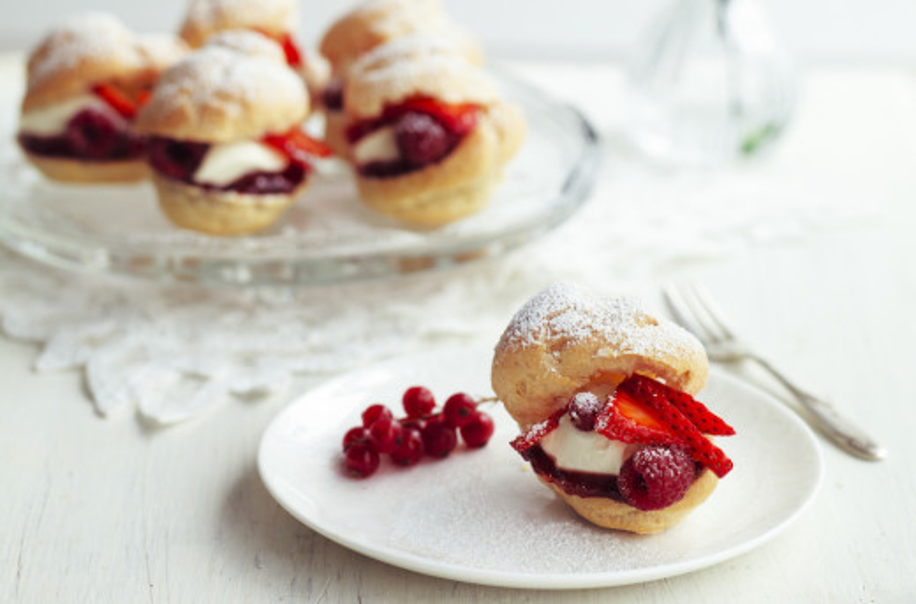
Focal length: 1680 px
the sliced strawberry at 677,425 end-to-end length:
4.3 centimetres
the cream puff pastry at 610,407 span across:
6.6 centimetres
estimated width of the red raspberry at 656,476:
2.4 centimetres
which nearer the red raspberry at 656,476 vs the silver fork:
The red raspberry
